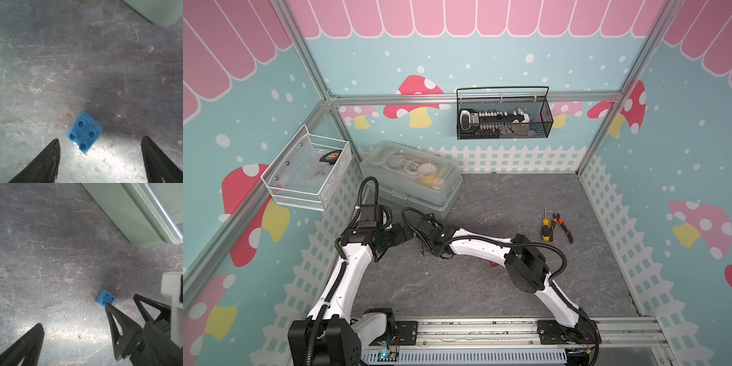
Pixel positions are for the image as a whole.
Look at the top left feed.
Give the along-axis distance from the fingertip plane to the square blue lego brick at column 84, row 133. A rough figure will do. Say it as you would aloud.
one inch
